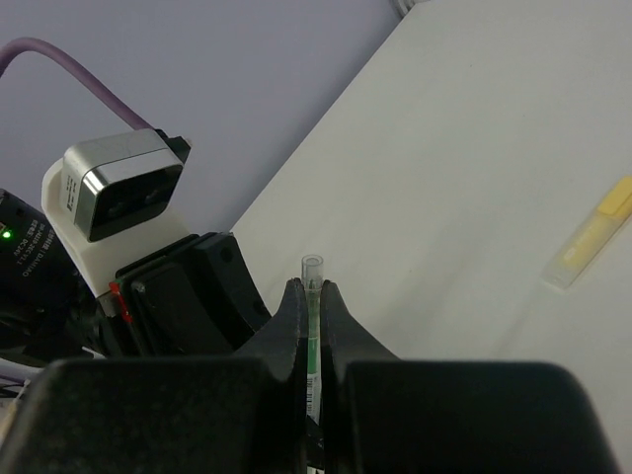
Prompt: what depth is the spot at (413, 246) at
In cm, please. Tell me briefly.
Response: It's roughly 45.5 cm from the lens.

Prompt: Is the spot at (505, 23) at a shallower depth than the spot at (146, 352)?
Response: no

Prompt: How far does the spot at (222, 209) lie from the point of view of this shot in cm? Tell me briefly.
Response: I'd estimate 76.3 cm.

